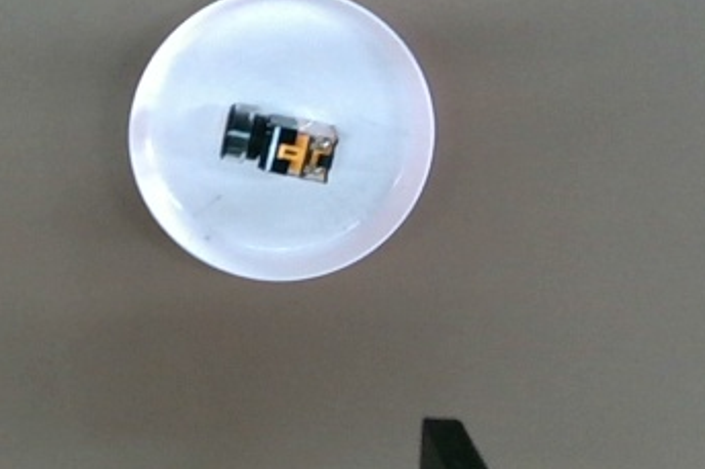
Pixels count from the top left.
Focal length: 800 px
**Question:** Tell me the end-effector-frame translation to the switch seen at (x=279, y=146).
**Answer:** right by 3.3 centimeters, then up by 2.6 centimeters, then forward by 30.6 centimeters

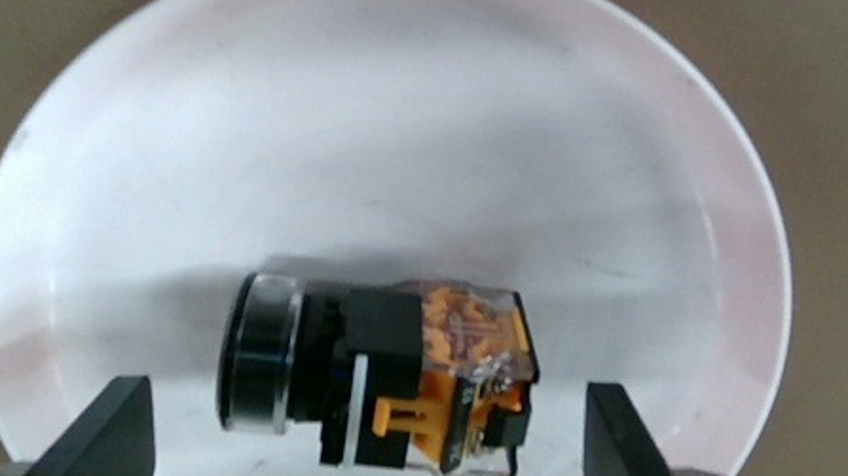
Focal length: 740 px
**Question:** Tell me the end-effector-frame translation to the pale pink plate seen at (x=382, y=112).
**Answer:** right by 0.2 centimeters, then up by 6.3 centimeters, then forward by 0.9 centimeters

